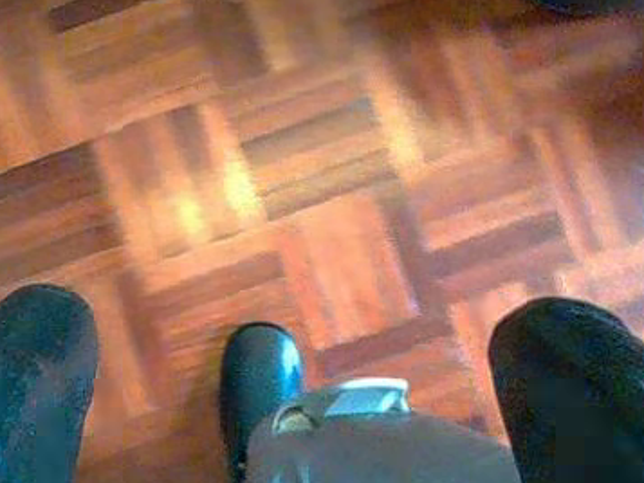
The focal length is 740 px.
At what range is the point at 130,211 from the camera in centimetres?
64.0

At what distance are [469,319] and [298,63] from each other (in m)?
0.274

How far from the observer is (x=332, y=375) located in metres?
0.641

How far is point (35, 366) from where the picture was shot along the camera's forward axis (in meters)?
0.072

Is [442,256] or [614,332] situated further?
[442,256]

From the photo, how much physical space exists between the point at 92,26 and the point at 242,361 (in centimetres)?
33.2

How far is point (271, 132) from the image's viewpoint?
656 mm

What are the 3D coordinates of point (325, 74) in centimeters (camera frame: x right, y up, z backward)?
(0.1, 14.9, -66.5)

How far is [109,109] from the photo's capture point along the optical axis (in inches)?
25.45

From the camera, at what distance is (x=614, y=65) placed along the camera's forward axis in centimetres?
69.0

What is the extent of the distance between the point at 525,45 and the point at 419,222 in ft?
0.617

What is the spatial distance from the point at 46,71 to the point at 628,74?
1.720 ft

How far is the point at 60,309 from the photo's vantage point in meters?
0.090

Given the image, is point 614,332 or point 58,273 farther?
point 58,273

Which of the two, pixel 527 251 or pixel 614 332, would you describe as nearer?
pixel 614 332

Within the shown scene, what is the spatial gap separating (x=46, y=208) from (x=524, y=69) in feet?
1.467

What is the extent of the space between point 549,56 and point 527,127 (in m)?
0.069

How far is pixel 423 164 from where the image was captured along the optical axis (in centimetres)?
66.4

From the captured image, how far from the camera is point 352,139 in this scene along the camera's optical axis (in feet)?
2.172

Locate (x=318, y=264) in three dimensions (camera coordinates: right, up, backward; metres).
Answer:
(-0.005, -0.021, -0.647)

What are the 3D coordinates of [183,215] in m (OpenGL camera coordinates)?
(-0.125, 0.023, -0.643)
